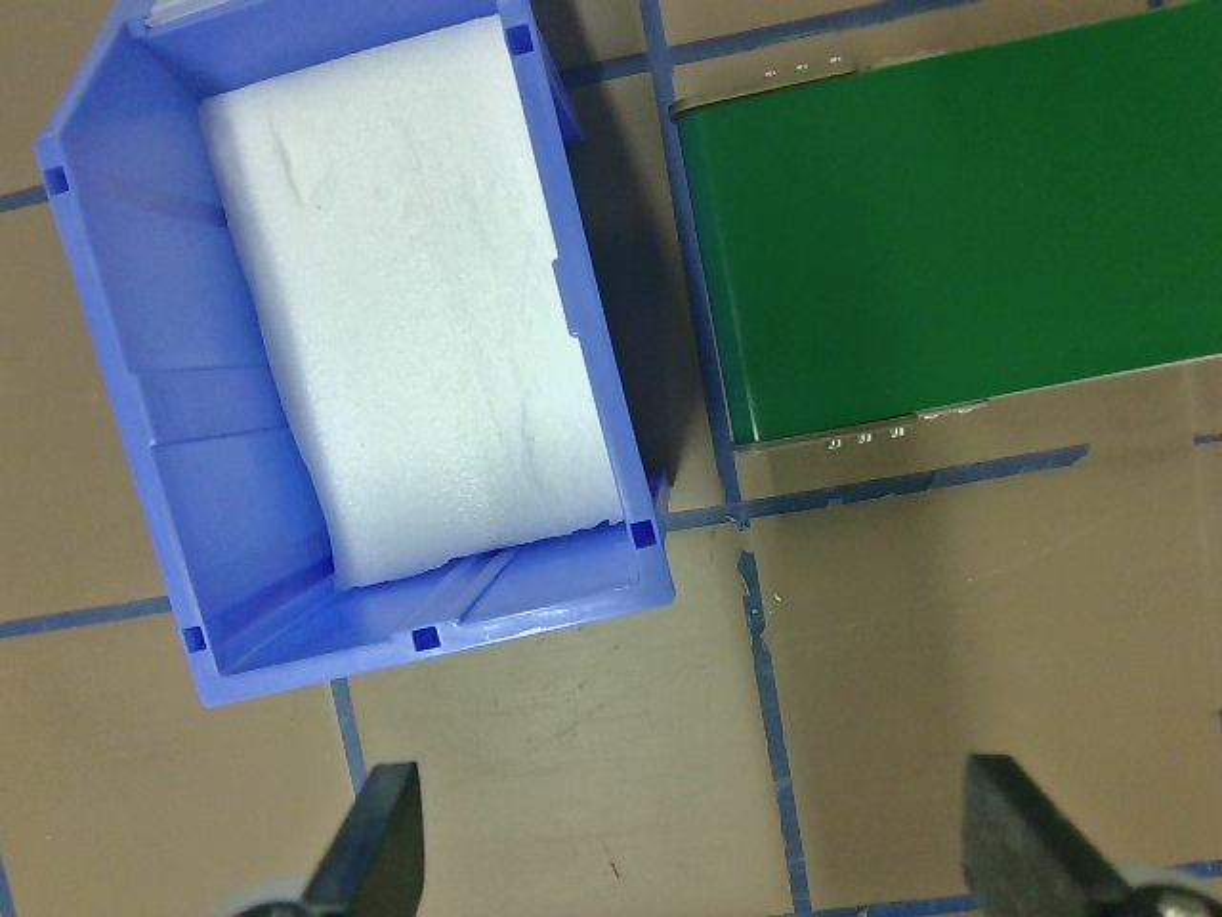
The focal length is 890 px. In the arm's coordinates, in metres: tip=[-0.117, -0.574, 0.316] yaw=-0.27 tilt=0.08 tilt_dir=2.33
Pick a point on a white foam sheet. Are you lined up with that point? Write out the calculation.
White foam sheet: pixel (379, 176)
Where the gripper would land: (687, 525)
Gap right in the picture ≈ -0.149 m
Gap up in the picture ≈ 0.182 m
Picture right, in the arm's axes = (cos(yaw), sin(yaw)) = (cos(-0.27), sin(-0.27)) = (0.964, -0.267)
Picture up, in the arm's axes = (-sin(yaw), cos(yaw)) = (0.267, 0.964)
Move = gap right × picture right + gap up × picture up = -0.149 × (0.964, -0.267) + 0.182 × (0.267, 0.964) = (-0.095, 0.215) m
Target = tip + move = (-0.117, -0.574) + (-0.095, 0.215) = (-0.212, -0.359) m
Distance to move = √((-0.095)² + 0.215²) = 0.235 m
Lined up (within 0.02 m)? 0.235 ≥ 0.02, so no
